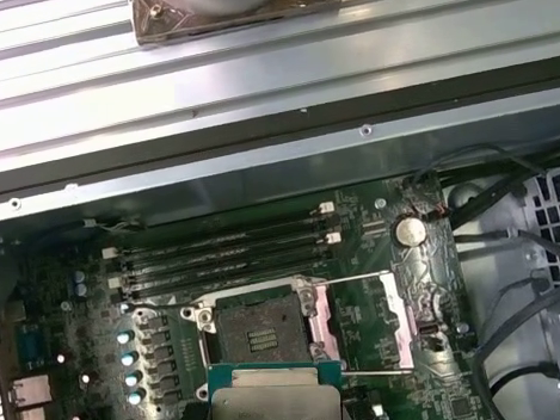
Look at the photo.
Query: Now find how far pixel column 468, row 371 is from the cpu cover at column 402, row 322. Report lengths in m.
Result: 0.056 metres
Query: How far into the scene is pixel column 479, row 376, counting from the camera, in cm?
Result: 30.8 centimetres
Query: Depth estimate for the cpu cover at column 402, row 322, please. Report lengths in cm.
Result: 31.9 centimetres
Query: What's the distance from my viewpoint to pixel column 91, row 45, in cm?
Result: 36.8 centimetres
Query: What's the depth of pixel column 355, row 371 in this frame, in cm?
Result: 31.6 centimetres
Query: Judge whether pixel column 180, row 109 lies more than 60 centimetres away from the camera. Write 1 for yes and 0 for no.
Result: 0
